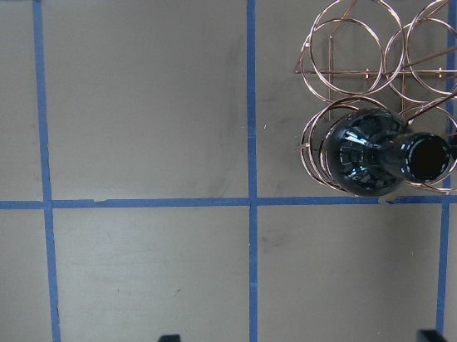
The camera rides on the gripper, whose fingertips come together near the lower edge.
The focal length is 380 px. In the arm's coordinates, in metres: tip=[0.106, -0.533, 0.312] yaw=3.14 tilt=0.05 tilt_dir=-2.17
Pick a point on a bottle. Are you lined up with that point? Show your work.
Bottle: at (371, 153)
Spot straight below the gripper: (271, 233)
Offset right in the picture: about 0.068 m
Offset up in the picture: about 0.084 m
Picture right, in the arm's axes = (cos(yaw), sin(yaw)) = (cos(3.14), sin(3.14)) = (-1.000, 0.002)
Picture up, in the arm's axes = (-sin(yaw), cos(yaw)) = (-0.002, -1.000)
Move = offset right * picture right + offset up * picture up = 0.068 * (-1.000, 0.002) + 0.084 * (-0.002, -1.000) = (-0.068, -0.084) m
Target = tip + move = (0.106, -0.533) + (-0.068, -0.084) = (0.038, -0.617) m
Distance to move = sqrt((-0.068)^2 + (-0.084)^2) = 0.108 m
Lined up (within 0.02 m)? 0.108 >= 0.02, so no
